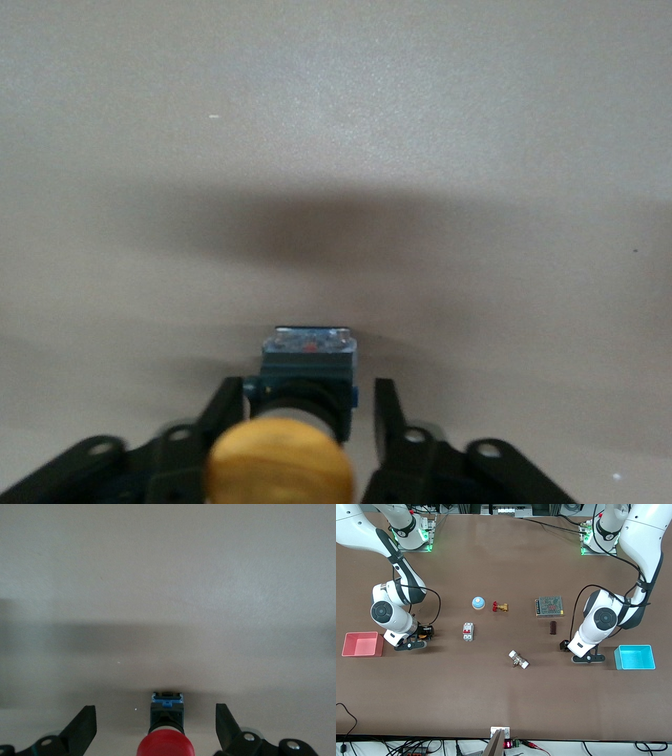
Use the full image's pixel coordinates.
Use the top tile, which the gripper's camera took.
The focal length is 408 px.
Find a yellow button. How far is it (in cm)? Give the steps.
Pixel: (278, 474)
Edge pixels: (209, 460), (348, 460)
Span in pixels = 348 − 209 = 139 px
Real span ≈ 3.6 cm
Distance from the camera = focal length × real span / span in pixels = 408 × 3.6 / 139 = 10.6 cm
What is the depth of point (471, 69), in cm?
15.3
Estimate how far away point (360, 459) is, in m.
0.190
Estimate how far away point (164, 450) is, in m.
0.109
